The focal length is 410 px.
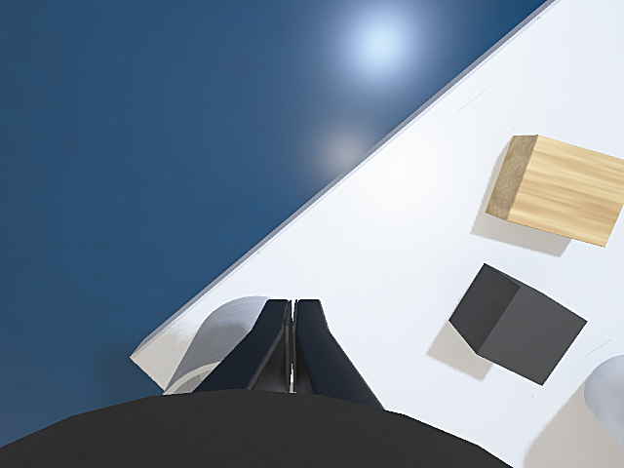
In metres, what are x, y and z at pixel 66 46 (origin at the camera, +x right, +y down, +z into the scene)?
(-0.490, -0.375, 0.812)

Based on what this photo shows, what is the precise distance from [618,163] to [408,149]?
11.5cm

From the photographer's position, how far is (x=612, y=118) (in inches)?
9.76

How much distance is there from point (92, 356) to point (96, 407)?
0.14 meters

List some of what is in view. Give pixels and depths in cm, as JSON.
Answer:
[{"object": "cube", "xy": [515, 325], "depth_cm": 22.7}, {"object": "block", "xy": [559, 189], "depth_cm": 22.8}]

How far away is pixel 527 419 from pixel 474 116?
0.22 metres

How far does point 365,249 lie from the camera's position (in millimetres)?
262

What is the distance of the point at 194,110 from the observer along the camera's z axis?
0.84 m

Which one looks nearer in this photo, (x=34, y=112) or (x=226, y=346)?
(x=226, y=346)

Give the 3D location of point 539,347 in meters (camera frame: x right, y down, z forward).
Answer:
(0.129, 0.064, 0.230)

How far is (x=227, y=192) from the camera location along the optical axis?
34.78 inches

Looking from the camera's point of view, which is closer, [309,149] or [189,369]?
[189,369]

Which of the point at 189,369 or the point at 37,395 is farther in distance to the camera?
the point at 37,395

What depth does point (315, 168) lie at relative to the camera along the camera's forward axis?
2.875 ft

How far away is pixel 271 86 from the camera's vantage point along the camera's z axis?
838 mm

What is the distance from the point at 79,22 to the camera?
0.80 metres

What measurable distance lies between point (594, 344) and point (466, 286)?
0.337 ft

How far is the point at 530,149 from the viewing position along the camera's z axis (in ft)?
0.74
